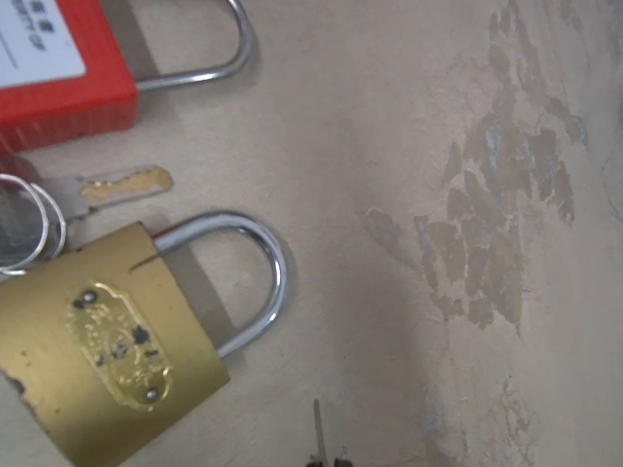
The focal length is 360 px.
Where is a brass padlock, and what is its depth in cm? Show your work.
Location: (91, 334)
Edge pixels: (92, 242), (206, 397)
Apparent span = √((206 − 92)² + (397 − 242)²) = 192 px
True span ≈ 4.6 cm
Depth = focal length × true span ÷ apparent span = 360 × 4.6 ÷ 192 = 8.6 cm
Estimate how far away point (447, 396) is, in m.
0.17
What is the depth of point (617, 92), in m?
0.28
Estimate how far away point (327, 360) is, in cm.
13.5
